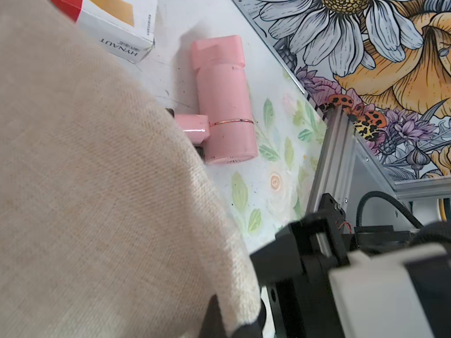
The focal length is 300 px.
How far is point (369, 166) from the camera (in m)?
0.704
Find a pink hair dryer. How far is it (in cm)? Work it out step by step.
Pixel: (222, 128)
Opposite edges: (202, 39), (220, 163)
Apparent span = √((220 − 202)² + (163 − 39)²) = 125 px
True span ≈ 15.9 cm
Depth = focal length × true span ÷ apparent span = 300 × 15.9 ÷ 125 = 38.2 cm
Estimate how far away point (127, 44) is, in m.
0.322
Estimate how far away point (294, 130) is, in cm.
53.7
